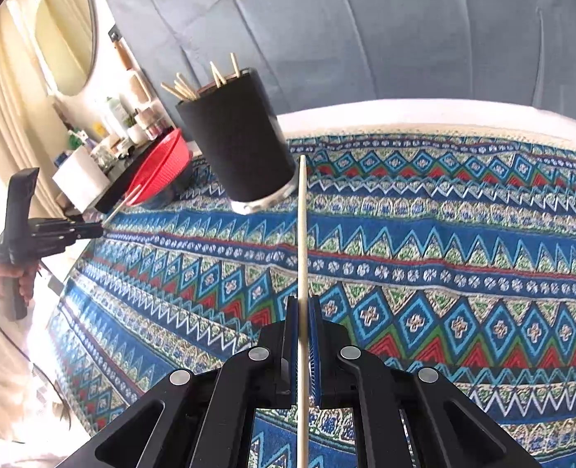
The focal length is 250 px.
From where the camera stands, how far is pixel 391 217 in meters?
0.245

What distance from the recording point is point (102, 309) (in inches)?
12.46

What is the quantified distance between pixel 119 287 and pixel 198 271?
0.175 metres

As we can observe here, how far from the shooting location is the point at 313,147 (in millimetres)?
395

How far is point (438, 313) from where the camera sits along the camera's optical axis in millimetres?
163

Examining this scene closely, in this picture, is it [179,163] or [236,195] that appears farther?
[179,163]

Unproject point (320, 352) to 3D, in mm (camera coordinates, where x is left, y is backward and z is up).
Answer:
(-11, -82, -42)

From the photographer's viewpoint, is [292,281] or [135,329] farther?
[135,329]

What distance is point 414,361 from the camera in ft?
0.486

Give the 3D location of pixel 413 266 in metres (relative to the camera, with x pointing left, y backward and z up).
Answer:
(-0.109, -0.199, -0.027)

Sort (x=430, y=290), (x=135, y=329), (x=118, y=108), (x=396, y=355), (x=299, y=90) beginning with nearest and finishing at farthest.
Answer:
(x=396, y=355) → (x=430, y=290) → (x=135, y=329) → (x=299, y=90) → (x=118, y=108)

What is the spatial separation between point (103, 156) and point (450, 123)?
3.385ft

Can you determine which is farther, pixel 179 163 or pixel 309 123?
pixel 309 123

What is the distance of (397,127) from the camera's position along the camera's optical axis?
0.359 metres

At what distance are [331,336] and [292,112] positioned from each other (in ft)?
1.769

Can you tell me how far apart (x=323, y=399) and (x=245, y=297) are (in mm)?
185

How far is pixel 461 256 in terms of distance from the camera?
0.610 feet

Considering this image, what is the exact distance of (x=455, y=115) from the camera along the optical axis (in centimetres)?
36.8

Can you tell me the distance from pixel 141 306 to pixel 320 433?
272 millimetres

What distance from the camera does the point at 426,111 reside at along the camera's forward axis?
395 millimetres

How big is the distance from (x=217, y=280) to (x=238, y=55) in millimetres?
475

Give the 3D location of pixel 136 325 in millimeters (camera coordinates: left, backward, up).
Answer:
(197, -268, -116)

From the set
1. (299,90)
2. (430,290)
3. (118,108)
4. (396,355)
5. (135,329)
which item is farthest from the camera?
(118,108)
